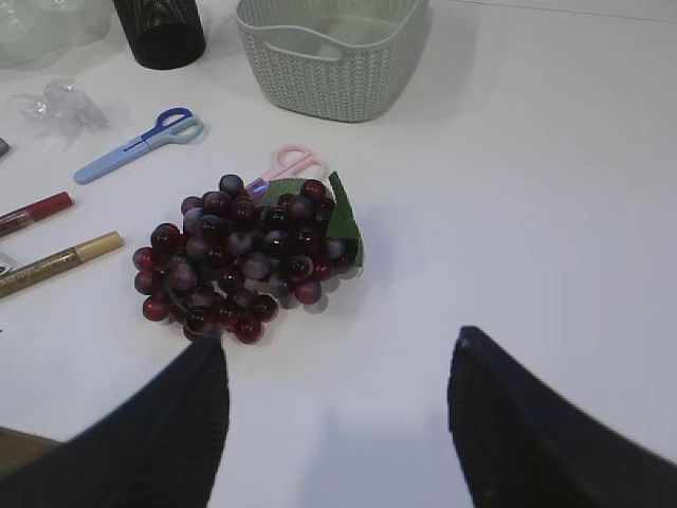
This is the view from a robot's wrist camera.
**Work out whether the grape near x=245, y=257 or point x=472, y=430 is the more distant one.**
grape near x=245, y=257

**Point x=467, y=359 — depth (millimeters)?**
105

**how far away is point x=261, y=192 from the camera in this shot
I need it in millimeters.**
441

